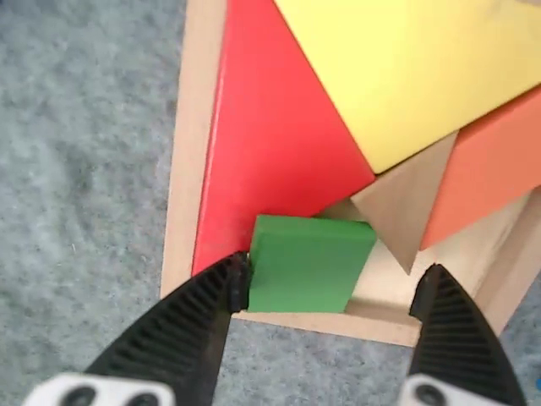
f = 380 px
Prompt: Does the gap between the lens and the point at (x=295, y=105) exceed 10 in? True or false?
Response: False

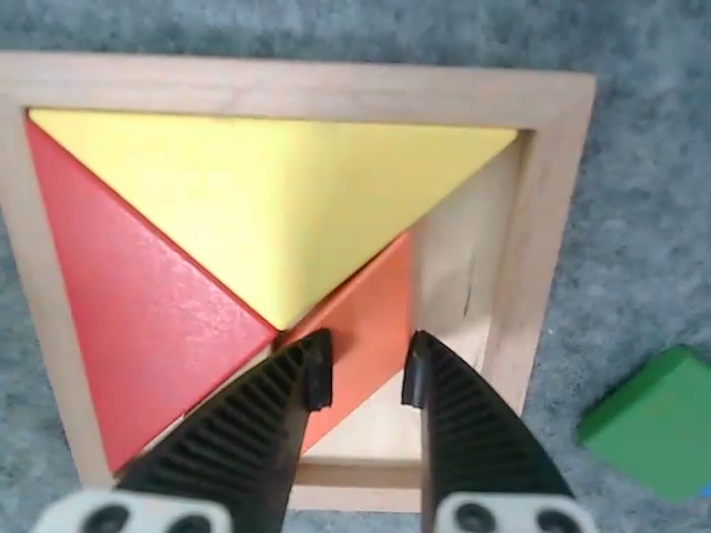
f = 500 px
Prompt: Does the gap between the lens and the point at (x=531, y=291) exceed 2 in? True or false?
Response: True

